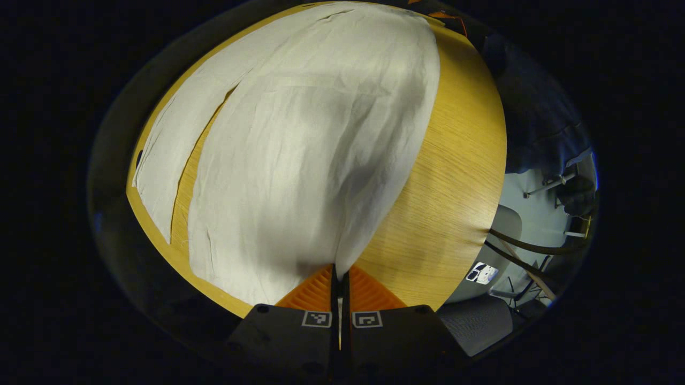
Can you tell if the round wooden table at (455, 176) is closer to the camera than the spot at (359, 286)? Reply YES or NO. NO
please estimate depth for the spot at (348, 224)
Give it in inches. 5.8 inches
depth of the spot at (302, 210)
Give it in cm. 15.4 centimetres
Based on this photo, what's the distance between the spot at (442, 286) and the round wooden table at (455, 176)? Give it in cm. 14.3 centimetres
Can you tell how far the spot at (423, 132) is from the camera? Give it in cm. 13.8 centimetres
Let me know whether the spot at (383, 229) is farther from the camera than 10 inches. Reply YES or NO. NO
